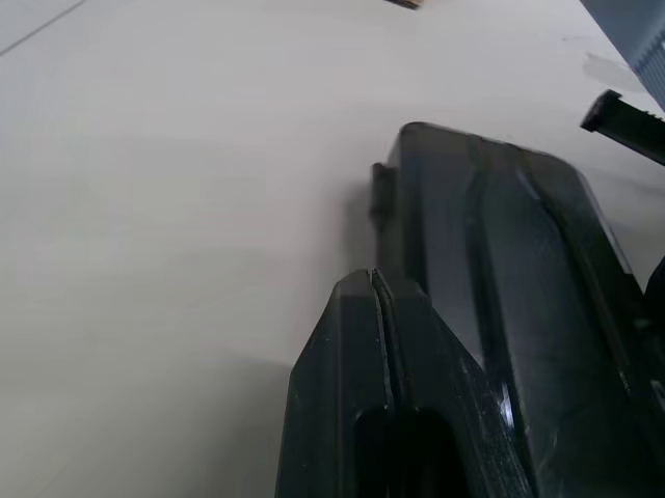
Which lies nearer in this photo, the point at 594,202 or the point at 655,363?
the point at 655,363

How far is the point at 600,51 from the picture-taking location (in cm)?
36.0

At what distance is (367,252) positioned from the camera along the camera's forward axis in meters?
0.14

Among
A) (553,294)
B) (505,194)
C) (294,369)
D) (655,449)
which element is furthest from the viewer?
(505,194)

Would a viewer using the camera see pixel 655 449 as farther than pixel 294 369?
Yes

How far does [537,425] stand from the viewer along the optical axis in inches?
3.83

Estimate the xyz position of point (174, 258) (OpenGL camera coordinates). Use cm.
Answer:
(-4.7, -0.2, -12.3)

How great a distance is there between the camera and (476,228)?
5.34 inches

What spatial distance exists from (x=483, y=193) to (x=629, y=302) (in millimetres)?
59

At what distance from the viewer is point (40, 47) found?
0.574 ft

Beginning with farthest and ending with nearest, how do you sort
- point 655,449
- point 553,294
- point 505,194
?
point 505,194
point 553,294
point 655,449

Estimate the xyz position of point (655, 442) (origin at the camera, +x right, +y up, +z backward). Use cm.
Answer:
(8.1, -4.8, -10.1)

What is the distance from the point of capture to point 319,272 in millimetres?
131

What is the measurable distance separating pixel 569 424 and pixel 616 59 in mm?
385

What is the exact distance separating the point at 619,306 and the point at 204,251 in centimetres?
13.2

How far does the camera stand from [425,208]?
13.4 centimetres

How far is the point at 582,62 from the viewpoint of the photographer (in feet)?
1.08

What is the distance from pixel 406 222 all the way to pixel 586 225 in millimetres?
74

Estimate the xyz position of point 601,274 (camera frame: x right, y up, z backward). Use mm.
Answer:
(90, -8, -135)

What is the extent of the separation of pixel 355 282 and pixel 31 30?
0.20m

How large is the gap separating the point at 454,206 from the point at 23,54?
0.611 feet

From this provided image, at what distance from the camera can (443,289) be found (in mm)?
115
